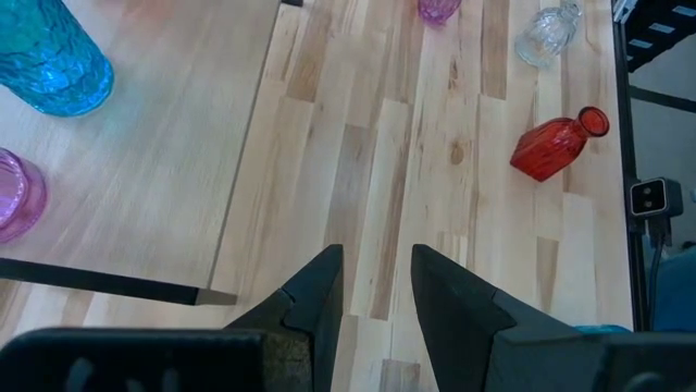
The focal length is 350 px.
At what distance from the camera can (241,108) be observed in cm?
28.1

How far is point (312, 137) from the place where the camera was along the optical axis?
44.3 cm

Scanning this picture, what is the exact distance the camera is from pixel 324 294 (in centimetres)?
7.2

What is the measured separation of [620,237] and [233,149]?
50.7cm

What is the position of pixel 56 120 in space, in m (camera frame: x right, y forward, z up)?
(-0.217, 0.256, 0.058)

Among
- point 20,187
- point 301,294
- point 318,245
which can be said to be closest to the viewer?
point 301,294

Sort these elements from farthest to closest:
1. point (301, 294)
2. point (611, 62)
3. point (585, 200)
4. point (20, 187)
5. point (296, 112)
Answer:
point (611, 62)
point (585, 200)
point (296, 112)
point (20, 187)
point (301, 294)

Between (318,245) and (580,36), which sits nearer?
(318,245)

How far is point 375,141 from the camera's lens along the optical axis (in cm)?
45.5

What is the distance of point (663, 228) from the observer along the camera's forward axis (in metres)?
0.44

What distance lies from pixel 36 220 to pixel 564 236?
21.43 inches

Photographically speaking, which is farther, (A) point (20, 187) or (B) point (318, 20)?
(B) point (318, 20)

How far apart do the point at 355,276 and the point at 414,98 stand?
252 mm

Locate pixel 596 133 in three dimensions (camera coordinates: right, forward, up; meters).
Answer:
(0.266, 0.377, 0.071)

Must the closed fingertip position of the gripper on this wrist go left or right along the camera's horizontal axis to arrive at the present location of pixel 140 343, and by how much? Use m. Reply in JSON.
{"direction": "left", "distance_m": 0.031}

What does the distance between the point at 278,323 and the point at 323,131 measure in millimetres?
402

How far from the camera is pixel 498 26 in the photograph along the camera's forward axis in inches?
21.24

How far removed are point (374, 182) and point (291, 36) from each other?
0.760 ft

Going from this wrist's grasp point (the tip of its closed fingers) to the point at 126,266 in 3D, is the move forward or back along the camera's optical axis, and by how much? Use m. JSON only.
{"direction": "forward", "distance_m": 0.129}

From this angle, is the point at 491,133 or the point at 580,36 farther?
the point at 580,36

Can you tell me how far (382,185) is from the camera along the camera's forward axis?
0.44 m

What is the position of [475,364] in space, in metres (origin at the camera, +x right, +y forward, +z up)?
(0.024, 0.066, -0.031)

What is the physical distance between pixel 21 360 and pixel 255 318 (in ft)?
0.11

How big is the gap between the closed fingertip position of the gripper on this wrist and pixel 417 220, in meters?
0.33

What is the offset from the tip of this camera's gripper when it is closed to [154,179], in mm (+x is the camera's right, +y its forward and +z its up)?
(-153, 147, 34)

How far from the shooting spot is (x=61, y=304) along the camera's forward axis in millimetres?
352

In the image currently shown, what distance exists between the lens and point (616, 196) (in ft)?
1.60
